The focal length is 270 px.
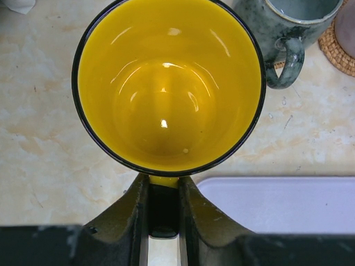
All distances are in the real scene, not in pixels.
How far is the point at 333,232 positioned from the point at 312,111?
330mm

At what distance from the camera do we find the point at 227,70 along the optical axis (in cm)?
15.2

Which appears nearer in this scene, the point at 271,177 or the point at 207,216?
the point at 207,216

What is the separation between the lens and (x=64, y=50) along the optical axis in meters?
0.313

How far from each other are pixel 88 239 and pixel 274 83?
0.266m

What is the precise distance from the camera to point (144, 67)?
16.9cm

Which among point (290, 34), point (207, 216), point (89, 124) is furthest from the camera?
point (290, 34)

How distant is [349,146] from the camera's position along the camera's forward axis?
0.326 m

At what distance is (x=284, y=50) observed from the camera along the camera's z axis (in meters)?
0.269

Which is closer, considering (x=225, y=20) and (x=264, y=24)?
(x=225, y=20)

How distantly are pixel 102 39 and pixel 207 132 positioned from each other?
0.266 feet

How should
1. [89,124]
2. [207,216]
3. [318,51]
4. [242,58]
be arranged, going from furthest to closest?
[318,51]
[242,58]
[89,124]
[207,216]

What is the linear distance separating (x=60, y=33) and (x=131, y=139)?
0.218m

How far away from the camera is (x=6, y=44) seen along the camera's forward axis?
1.009ft

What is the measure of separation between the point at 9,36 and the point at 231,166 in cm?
29.8

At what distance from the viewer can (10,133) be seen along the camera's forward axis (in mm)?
291

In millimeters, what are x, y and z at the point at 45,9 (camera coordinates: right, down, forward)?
(-157, -147, 319)

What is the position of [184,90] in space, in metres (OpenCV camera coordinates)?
(0.005, -0.027, 0.175)

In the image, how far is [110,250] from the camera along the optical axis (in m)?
0.044

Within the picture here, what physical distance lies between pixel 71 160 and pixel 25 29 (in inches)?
6.51

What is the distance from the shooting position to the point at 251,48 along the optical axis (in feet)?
0.428

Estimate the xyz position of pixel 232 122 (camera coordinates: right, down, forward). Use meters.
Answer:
(0.029, -0.005, 0.145)

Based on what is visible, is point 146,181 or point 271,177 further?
point 271,177
